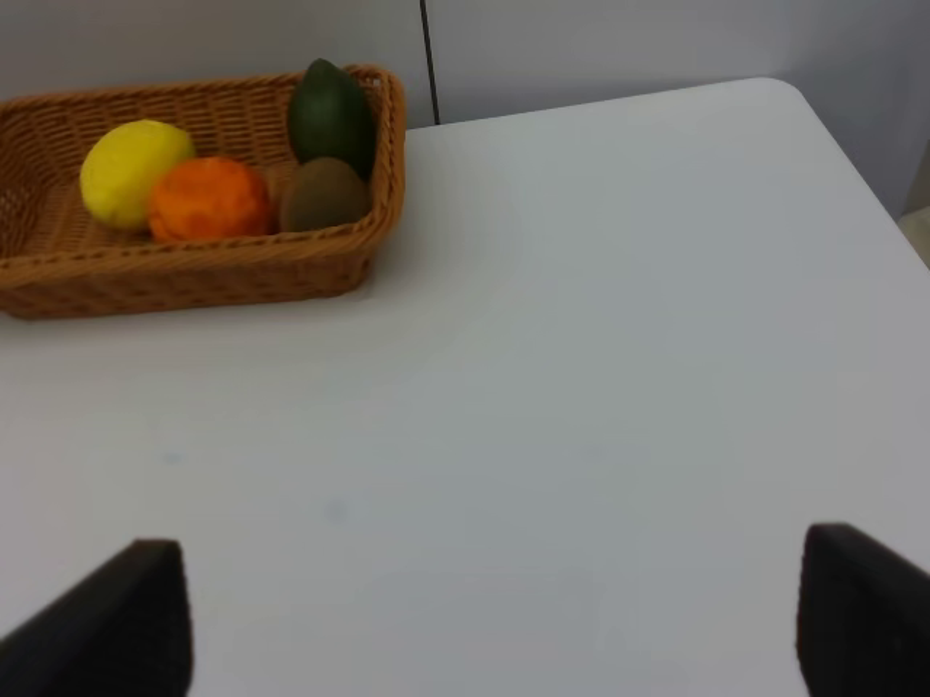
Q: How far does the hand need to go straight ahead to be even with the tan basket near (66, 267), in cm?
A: 37.8
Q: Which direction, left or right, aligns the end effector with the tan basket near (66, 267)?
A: left
